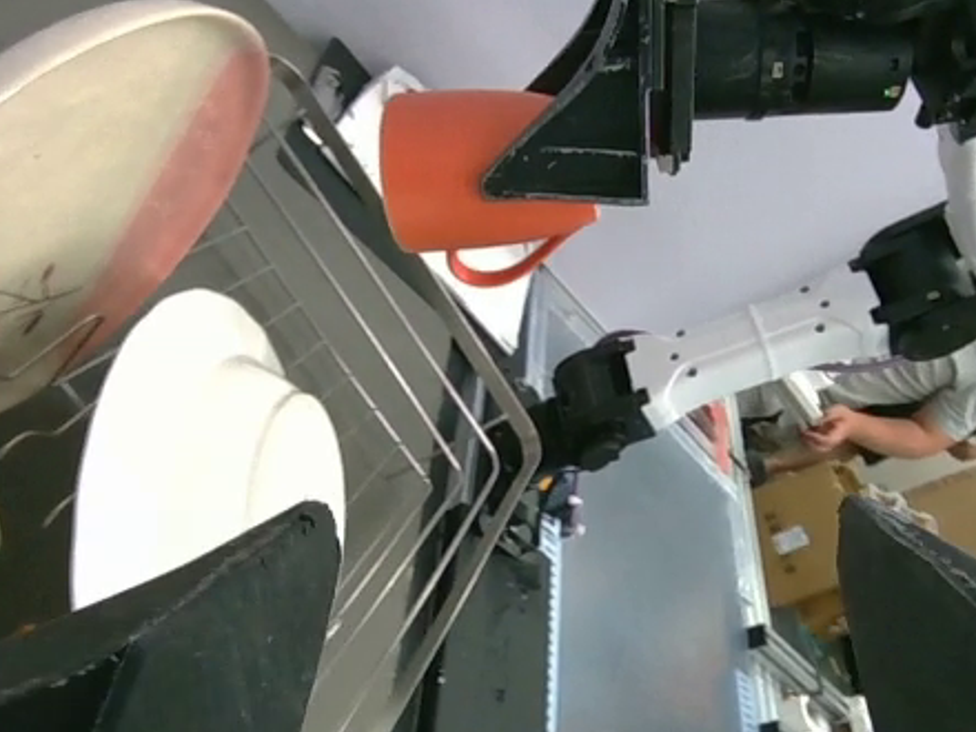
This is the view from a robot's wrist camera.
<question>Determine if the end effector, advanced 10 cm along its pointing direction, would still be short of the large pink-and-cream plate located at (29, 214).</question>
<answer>Yes.</answer>
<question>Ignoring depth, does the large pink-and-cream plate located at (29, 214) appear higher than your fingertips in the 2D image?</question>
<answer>Yes.</answer>
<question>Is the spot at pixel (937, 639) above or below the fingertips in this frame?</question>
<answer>Below.</answer>
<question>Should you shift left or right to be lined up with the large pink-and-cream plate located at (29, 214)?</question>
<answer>Left.</answer>
